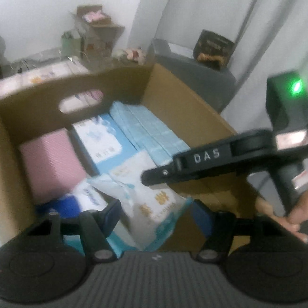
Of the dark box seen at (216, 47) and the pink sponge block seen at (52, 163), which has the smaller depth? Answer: The pink sponge block is nearer.
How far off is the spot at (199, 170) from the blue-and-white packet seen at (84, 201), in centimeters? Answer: About 13 cm.
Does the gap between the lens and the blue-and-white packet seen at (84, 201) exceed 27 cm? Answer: no
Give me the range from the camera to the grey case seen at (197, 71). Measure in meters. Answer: Approximately 0.92 m.
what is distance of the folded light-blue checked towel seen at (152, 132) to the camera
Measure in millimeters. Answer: The camera is 289 mm from the folded light-blue checked towel seen at (152, 132).
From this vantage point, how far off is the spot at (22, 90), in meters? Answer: I'd estimate 0.17 m.
